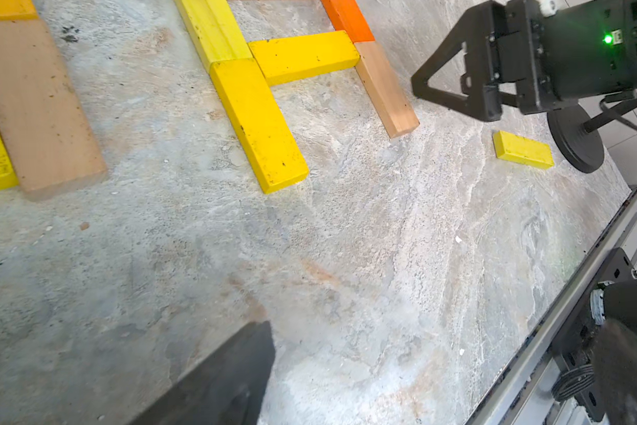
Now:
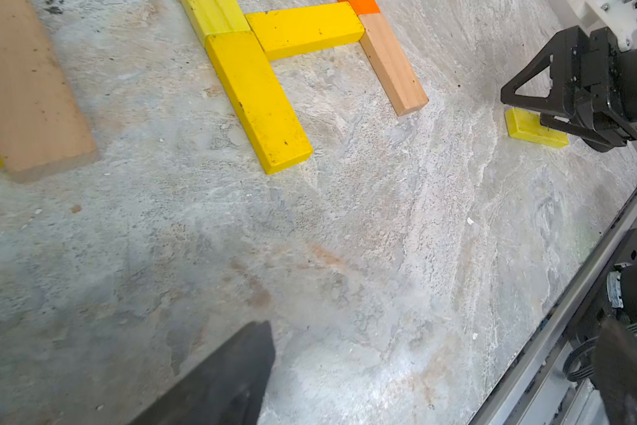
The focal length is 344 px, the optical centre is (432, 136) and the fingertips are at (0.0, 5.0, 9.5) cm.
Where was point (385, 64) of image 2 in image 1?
[378, 89]
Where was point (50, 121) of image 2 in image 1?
[65, 143]
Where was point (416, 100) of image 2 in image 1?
[407, 122]
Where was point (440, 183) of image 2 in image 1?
[429, 202]
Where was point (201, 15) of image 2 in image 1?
[207, 44]
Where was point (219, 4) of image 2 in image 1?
[223, 33]
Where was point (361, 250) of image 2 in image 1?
[353, 267]
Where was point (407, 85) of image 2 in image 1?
[399, 108]
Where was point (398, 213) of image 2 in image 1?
[388, 231]
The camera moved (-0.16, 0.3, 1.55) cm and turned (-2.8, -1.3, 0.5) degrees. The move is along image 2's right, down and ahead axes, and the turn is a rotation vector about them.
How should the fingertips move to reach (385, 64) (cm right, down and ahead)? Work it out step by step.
Match in image 1: (378, 89)
Lens distortion: small
Without the rotation = (378, 89) rotated by (2.8, 1.3, -0.5) degrees = (385, 72)
Parallax in y = 72 - 64 = 8 px, too small to triangulate
Depth by eye ≈ 29.3 cm
Right of the camera ≈ -4.1 cm
Down from the camera ≈ -5.7 cm
Offset = (right, down, depth) - fingertips = (-4.1, -5.7, 29.3) - (0.0, 5.0, 9.5) = (-4.1, -10.7, 19.8) cm
Between the fingers? no
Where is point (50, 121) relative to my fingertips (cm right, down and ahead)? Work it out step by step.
Match in image 1: (65, 143)
Lens distortion: small
Without the rotation = (65, 143) rotated by (2.8, 1.3, -0.5) degrees = (81, 129)
Parallax in x = 81 - 50 = 31 px
Pixels from centre = 81 - 432 = -351 px
Depth = (focal length * move right - pixels from centre * move ahead) / parallax = (344 * (-0.16) - (-351) * 1.55) / 31 = (-55.04 - (-544.05)) / 31 = 489.01 / 31 = 15.8 cm
Right of the camera = (x - centre x) * depth / focal length = (50 - 432) * 15.8 / 344 = -17.5 cm
Down from the camera = (y - centre y) * depth / focal length = (121 - 136) * 15.8 / 344 = -0.7 cm
Offset = (right, down, depth) - fingertips = (-17.5, -0.7, 15.8) - (0.0, 5.0, 9.5) = (-17.5, -5.7, 6.3) cm
Between the fingers? no
